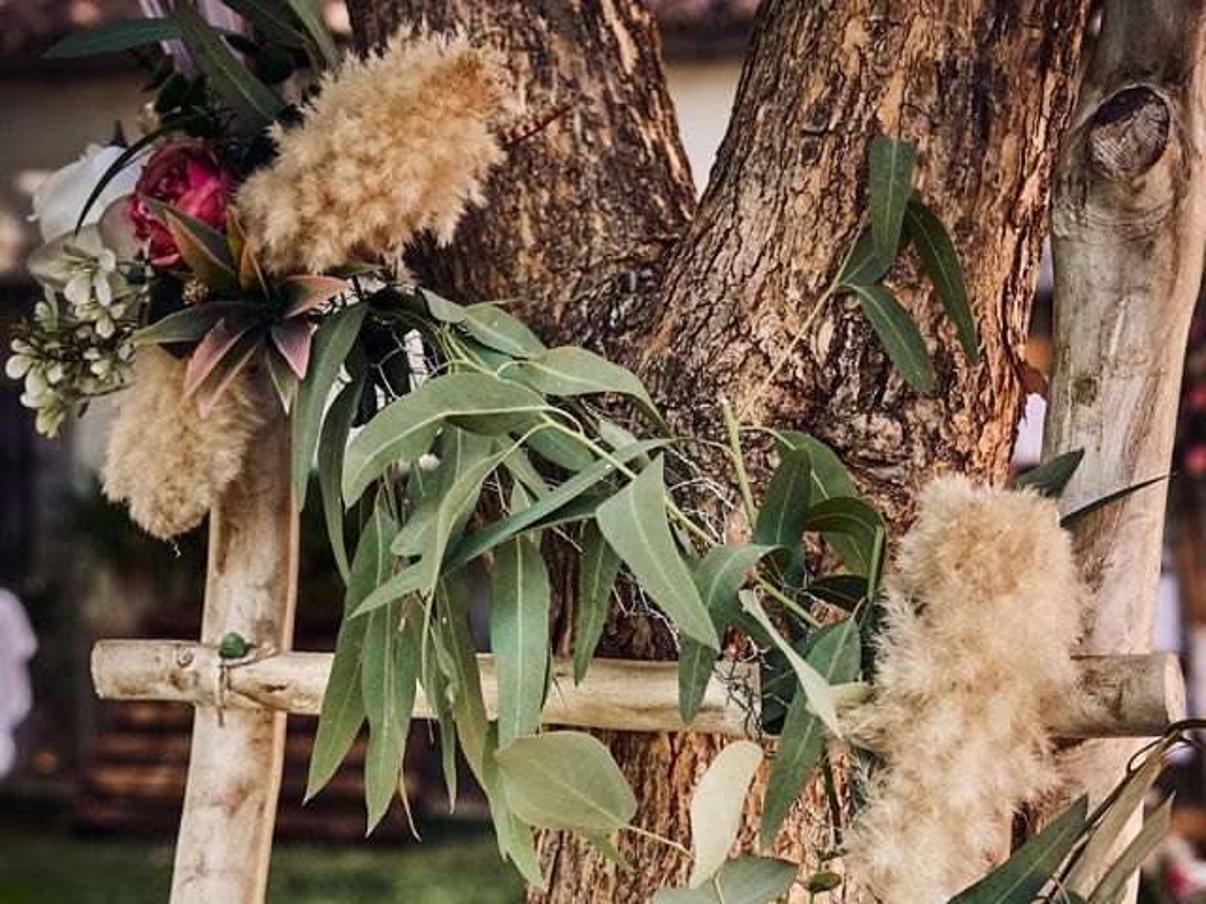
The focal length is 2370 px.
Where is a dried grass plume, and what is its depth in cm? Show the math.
Location: (379, 157)
Opposite edges: (260, 253), (496, 59)
Span in the image = sqrt((496 - 260)**2 + (253 - 59)**2) = 306 px
Actual span ~ 15.9 cm
Distance = focal length * actual span / span in the image = 2370 * 15.9 / 306 = 123.1 cm
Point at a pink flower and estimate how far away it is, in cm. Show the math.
Location: (181, 193)
Opposite edges: (149, 258), (211, 151)
Span in the image = sqrt((211 - 149)**2 + (258 - 151)**2) = 124 px
Actual span ~ 7.0 cm
Distance = focal length * actual span / span in the image = 2370 * 7.0 / 124 = 133.8 cm
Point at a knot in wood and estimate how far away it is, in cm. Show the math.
Location: (1129, 132)
Opposite edges: (1107, 176), (1152, 91)
Span in the image = sqrt((1152 - 1107)**2 + (176 - 91)**2) = 96 px
Actual span ~ 5.0 cm
Distance = focal length * actual span / span in the image = 2370 * 5.0 / 96 = 123.4 cm
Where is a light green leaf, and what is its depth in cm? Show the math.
Location: (347, 663)
Opposite edges: (313, 795), (377, 509)
Span in the image = sqrt((377 - 313)**2 + (795 - 509)**2) = 293 px
Actual span ~ 15.4 cm
Distance = focal length * actual span / span in the image = 2370 * 15.4 / 293 = 124.6 cm
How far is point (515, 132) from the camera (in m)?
1.338
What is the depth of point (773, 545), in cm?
116.2
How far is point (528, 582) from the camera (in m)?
1.176
